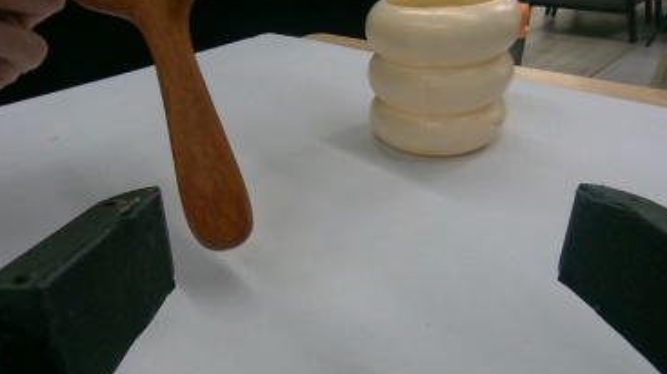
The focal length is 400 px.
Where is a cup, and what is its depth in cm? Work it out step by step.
Pixel: (442, 71)
Opposite edges: (368, 72), (513, 72)
Apparent size = 513 - 368 = 145 px
Real size ~ 9.8 cm
Depth = focal length * real size / apparent size = 400 * 9.8 / 145 = 27.0 cm
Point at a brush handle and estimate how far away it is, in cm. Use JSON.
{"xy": [199, 142], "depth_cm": 16.7}
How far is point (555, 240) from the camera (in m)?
0.21
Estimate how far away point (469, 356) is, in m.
0.16
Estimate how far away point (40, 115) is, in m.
0.42
